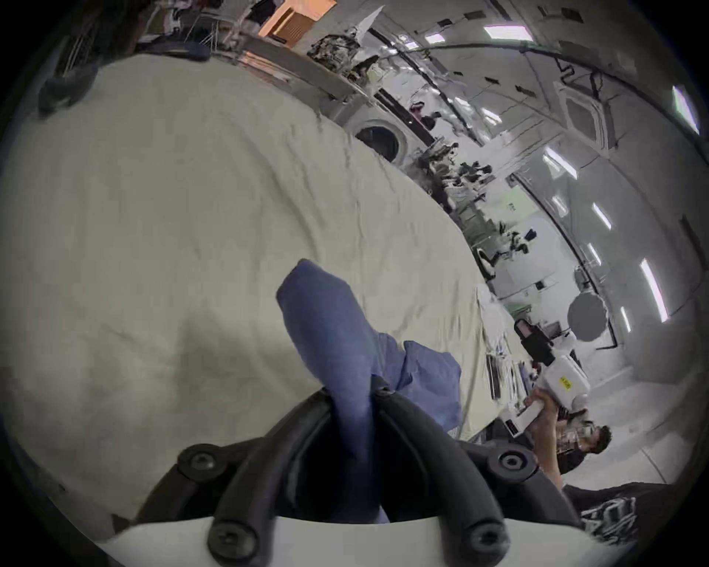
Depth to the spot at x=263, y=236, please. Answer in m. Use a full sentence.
The depth of the spot at x=263, y=236 is 0.258 metres.

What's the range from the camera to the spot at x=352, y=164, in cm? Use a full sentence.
Looking through the camera, the spot at x=352, y=164 is about 57.7 centimetres away.

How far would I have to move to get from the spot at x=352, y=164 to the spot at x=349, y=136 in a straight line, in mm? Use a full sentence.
The vector from the spot at x=352, y=164 to the spot at x=349, y=136 has a length of 310 millimetres.

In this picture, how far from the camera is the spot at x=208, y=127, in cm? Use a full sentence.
In camera coordinates, the spot at x=208, y=127 has a depth of 24.7 centimetres.

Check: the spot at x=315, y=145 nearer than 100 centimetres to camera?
Yes

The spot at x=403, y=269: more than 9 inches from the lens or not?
Yes

